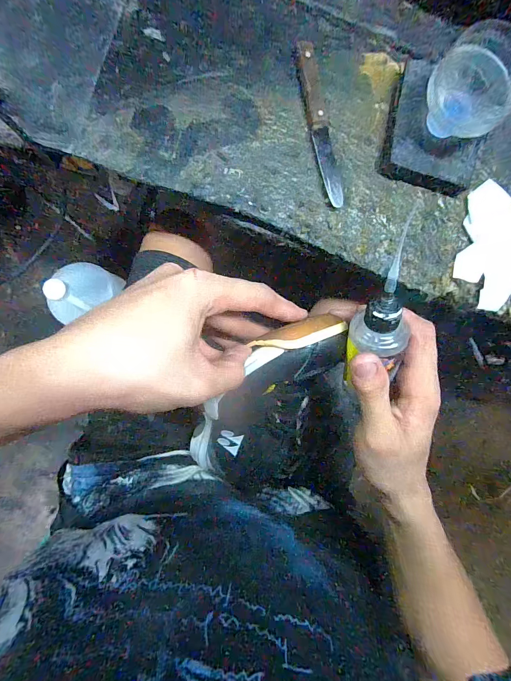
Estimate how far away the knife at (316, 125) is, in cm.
32.5
